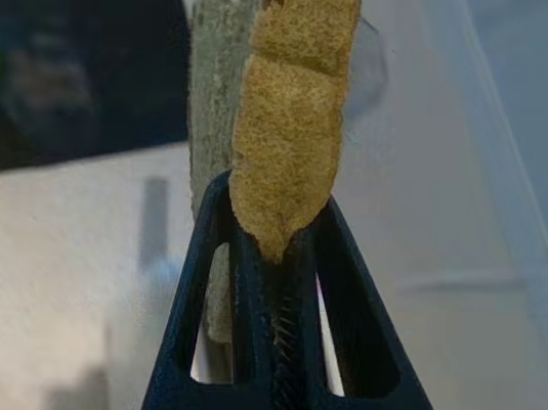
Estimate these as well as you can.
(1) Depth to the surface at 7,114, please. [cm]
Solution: 58.3 cm
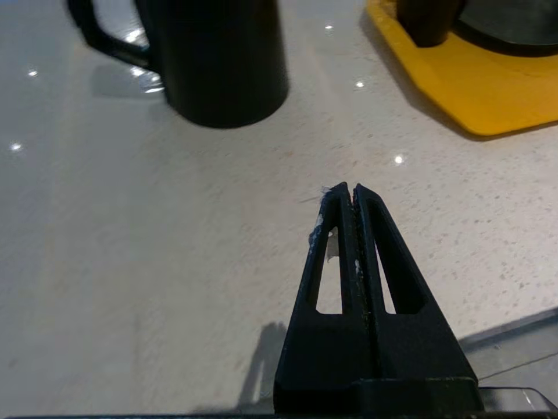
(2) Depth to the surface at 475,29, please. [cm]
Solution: 44.7 cm
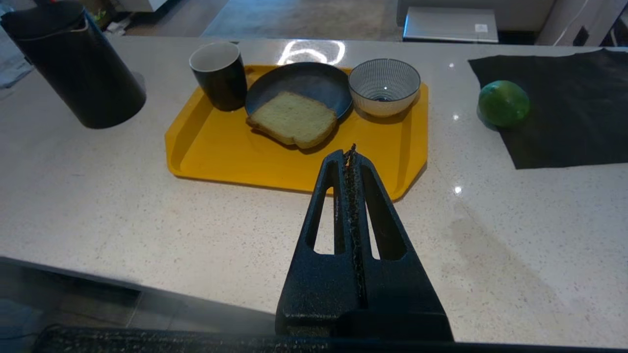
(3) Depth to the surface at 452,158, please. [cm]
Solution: 48.9 cm
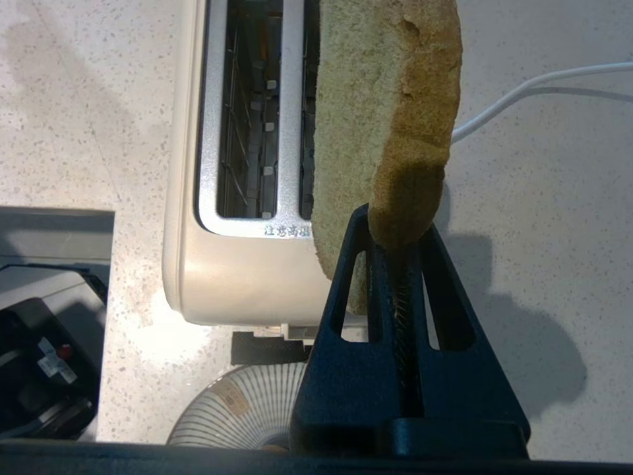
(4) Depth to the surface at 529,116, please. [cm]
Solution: 41.7 cm
